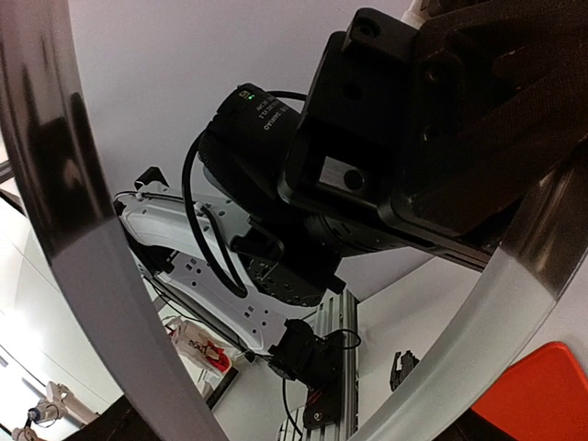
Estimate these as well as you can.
(1) What's the z-distance of pixel (294, 174) from the camera in cm?
Solution: 8.5
(2) What's the z-distance of pixel (165, 220) from the camera in cm?
Solution: 28.5
(3) What's the z-distance of pixel (195, 409) from the camera in cm?
Solution: 6.1
(4) What's the z-distance of pixel (412, 85) from the camera in cm?
Solution: 7.6
